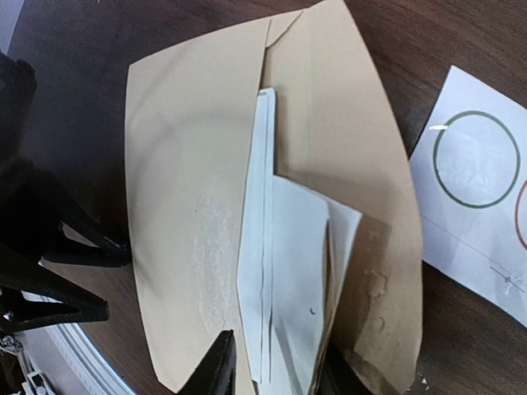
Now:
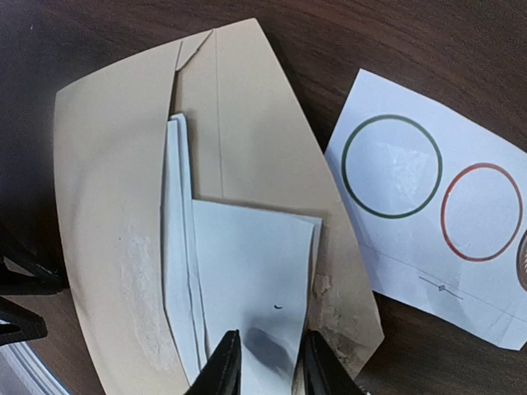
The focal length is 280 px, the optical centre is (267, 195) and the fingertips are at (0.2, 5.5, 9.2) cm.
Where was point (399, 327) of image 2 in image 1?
[464, 314]
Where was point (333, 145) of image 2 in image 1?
[426, 134]
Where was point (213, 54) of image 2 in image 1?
[303, 34]
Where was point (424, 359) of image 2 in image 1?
[479, 348]
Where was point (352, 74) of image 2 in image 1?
[445, 70]
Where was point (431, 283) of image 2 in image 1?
[499, 274]
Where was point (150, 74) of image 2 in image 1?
[238, 48]
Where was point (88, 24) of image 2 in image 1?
out of view
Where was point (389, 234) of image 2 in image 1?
[469, 222]
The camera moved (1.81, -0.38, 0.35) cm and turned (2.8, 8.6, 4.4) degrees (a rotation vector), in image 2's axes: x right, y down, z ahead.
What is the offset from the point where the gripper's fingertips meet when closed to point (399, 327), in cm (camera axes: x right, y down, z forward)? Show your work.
Same point in image 1: (464, 314)
Lens distortion: too large to triangulate
Estimated depth ≈ 8.7 cm
Right of the camera ≈ 4.9 cm
Down from the camera ≈ 4.8 cm
From the fingertips = (right, down, depth) - fingertips = (4.9, 4.8, 8.7) - (0.2, 5.5, 9.2) = (4.7, -0.7, -0.5) cm
Between the fingers? maybe
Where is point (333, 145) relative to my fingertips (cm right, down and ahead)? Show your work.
Same point in image 1: (426, 134)
Lens distortion: too large to triangulate
Estimated depth ≈ 8.7 cm
Right of the camera = (x - centre x) × depth / focal length = (333 - 267) × 8.7 / 280 = 2.1 cm
Down from the camera = (y - centre y) × depth / focal length = (145 - 195) × 8.7 / 280 = -1.6 cm
From the fingertips = (right, down, depth) - fingertips = (2.1, -1.6, 8.7) - (0.2, 5.5, 9.2) = (1.9, -7.1, -0.5) cm
Between the fingers? no
